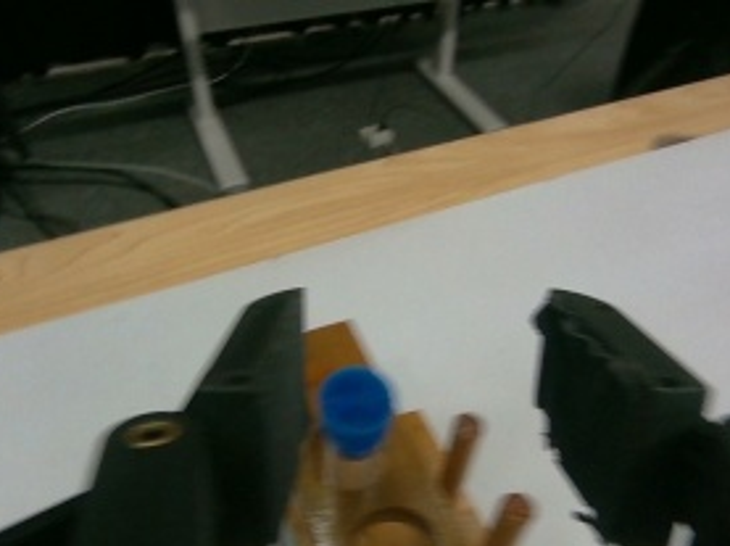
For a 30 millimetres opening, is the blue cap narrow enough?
Yes.
